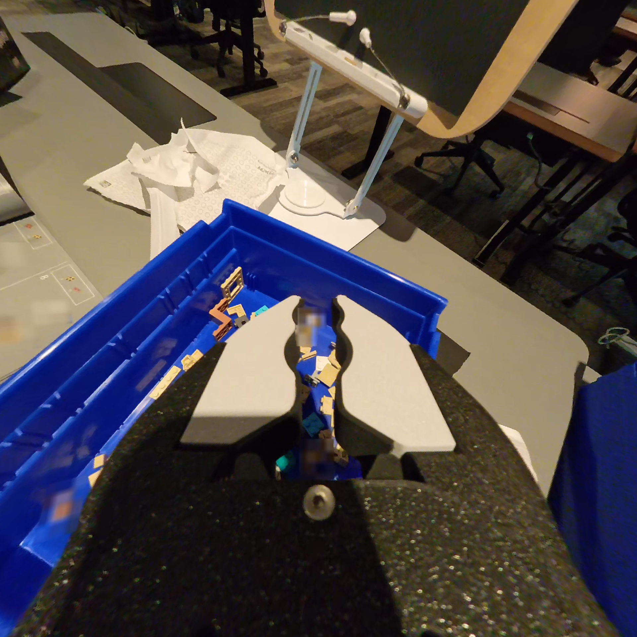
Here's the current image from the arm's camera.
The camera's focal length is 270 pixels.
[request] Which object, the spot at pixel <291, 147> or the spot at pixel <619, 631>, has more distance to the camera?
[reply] The more distant is the spot at pixel <291, 147>.
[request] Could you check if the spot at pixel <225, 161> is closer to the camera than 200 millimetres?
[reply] Nope.
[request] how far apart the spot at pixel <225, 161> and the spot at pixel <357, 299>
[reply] Estimated: 261 millimetres.
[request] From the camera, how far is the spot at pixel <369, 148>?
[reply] The spot at pixel <369, 148> sits about 1830 millimetres away.
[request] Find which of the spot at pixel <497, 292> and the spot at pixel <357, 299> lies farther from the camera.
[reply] It's the spot at pixel <497, 292>.
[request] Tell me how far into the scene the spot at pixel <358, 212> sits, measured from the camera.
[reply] That's 413 millimetres.
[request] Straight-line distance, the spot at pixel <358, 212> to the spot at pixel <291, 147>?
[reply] My estimate is 145 millimetres.
